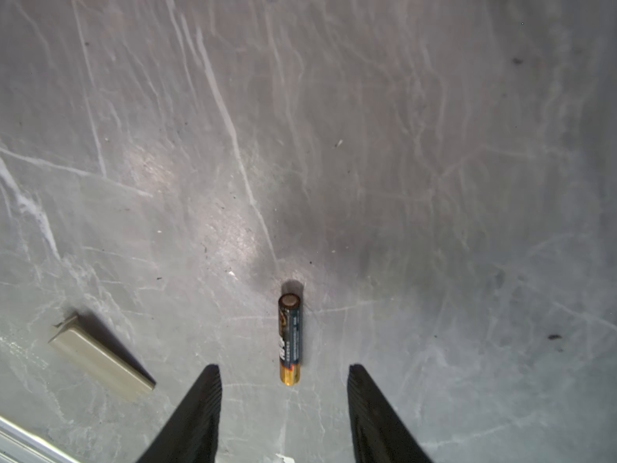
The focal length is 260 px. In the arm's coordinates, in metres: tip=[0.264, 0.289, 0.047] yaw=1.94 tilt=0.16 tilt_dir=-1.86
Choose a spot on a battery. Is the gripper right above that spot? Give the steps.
Battery: pixel (288, 304)
Spot straight below the gripper: (293, 325)
Error right in the picture: about -0.003 m
Error up in the picture: about 0.010 m
Picture right, in the arm's axes = (cos(yaw), sin(yaw)) = (cos(1.94), sin(1.94)) = (-0.361, 0.933)
Picture up, in the arm's axes = (-sin(yaw), cos(yaw)) = (-0.933, -0.361)
Move = error right * picture right + error up * picture up = -0.003 * (-0.361, 0.933) + 0.010 * (-0.933, -0.361) = (-0.008, -0.006) m
New position = tip + move = (0.264, 0.289) + (-0.008, -0.006) = (0.256, 0.283) m
Distance to move = sqrt((-0.008)^2 + (-0.006)^2) = 0.010 m
Lined up (within 0.02 m)? 0.010 < 0.02, so yes
